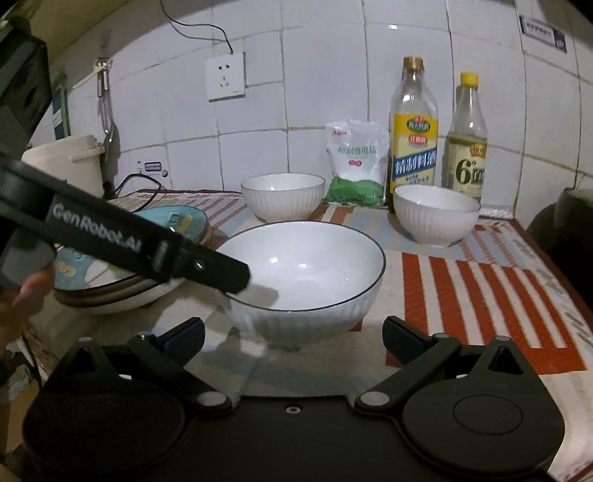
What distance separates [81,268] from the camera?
25.8 cm

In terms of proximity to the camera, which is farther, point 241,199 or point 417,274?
point 241,199

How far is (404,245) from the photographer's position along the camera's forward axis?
0.32 m

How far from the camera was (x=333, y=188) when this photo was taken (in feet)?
1.49

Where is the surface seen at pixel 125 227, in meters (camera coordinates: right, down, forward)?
(-0.057, -0.010, 0.081)

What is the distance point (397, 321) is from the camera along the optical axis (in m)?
0.12

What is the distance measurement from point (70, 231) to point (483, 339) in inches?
10.19

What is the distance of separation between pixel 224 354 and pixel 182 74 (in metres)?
0.59

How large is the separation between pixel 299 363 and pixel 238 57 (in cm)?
53.2

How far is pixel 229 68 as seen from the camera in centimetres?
44.0

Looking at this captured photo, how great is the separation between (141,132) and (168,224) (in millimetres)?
426

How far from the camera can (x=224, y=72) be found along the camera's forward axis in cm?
44.7

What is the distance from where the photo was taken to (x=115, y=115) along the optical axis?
57.1cm

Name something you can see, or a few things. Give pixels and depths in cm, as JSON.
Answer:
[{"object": "large white bowl", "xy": [304, 274], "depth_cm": 22.3}, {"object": "white bucket", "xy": [67, 163], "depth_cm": 47.5}]

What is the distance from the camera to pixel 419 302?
224 mm

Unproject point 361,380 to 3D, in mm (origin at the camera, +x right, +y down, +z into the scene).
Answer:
(43, 77, 159)

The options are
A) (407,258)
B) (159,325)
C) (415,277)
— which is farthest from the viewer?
(407,258)

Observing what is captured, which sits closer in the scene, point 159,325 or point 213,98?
point 159,325
